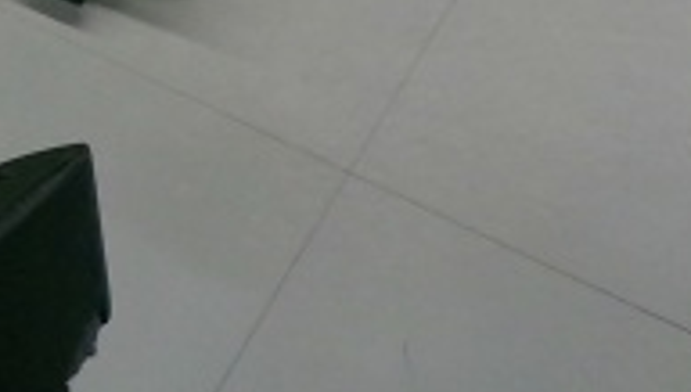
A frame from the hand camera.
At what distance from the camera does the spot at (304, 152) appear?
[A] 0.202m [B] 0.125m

A

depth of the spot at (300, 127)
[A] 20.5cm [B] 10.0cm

A

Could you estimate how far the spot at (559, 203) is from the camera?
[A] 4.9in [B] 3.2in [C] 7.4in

C

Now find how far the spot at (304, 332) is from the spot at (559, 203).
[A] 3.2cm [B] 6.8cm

B

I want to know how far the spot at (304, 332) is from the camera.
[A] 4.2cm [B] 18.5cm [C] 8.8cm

B

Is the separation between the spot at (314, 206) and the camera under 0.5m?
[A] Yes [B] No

A

